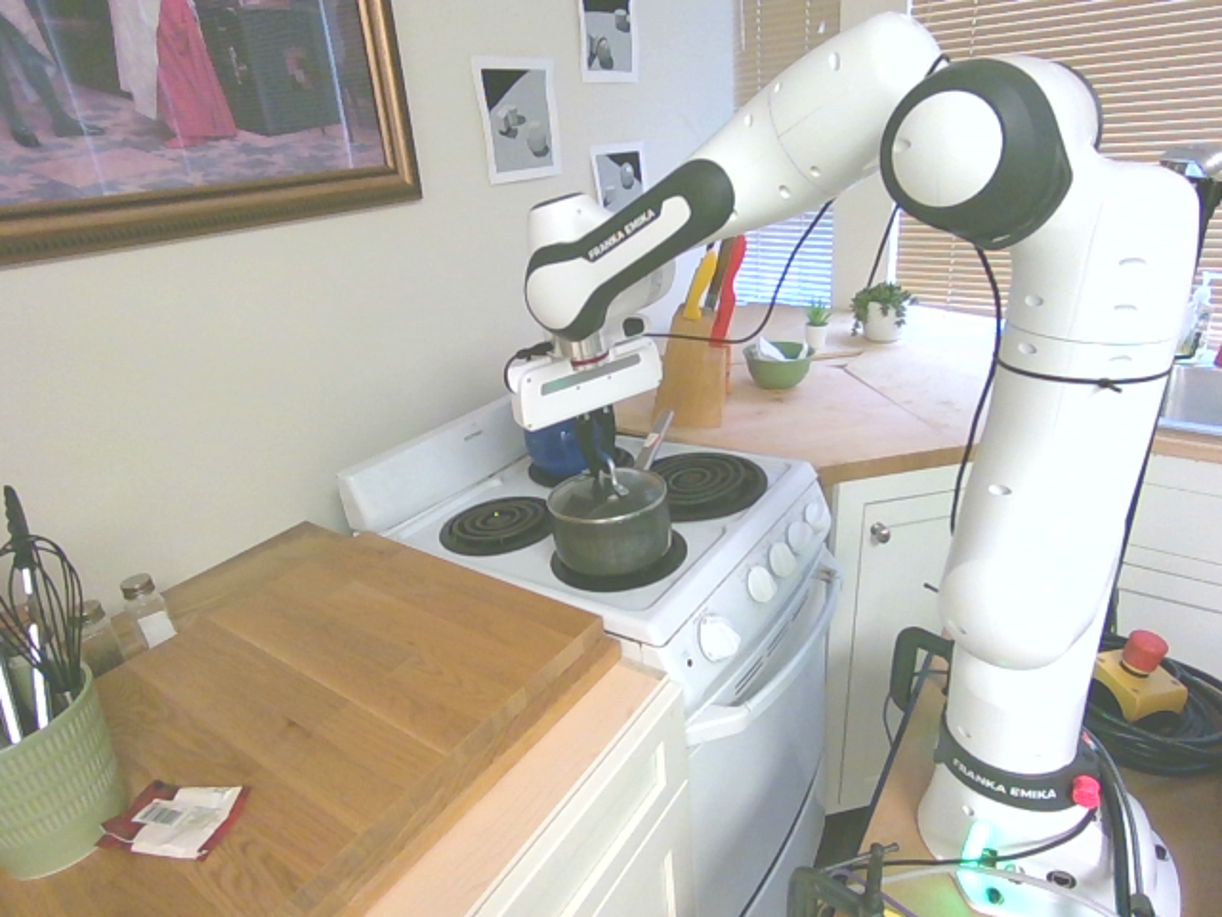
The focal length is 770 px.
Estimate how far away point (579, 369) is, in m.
0.932
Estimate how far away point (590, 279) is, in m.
0.731
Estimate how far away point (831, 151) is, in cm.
60.0
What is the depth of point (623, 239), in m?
0.696
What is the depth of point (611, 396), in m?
0.966
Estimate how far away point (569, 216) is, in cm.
84.0
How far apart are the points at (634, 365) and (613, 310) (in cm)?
19.6
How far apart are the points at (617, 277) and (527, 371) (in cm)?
22.3
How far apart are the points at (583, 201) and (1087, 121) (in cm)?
48.0
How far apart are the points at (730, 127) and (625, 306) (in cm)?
21.0
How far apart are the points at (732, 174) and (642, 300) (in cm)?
20.1
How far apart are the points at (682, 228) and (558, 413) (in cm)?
33.3
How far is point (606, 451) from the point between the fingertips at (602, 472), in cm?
3.5
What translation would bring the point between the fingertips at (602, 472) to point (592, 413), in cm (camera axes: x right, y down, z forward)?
-1.1, -7.5, -4.8
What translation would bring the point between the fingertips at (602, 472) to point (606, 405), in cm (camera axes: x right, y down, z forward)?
0.5, -8.5, -4.2
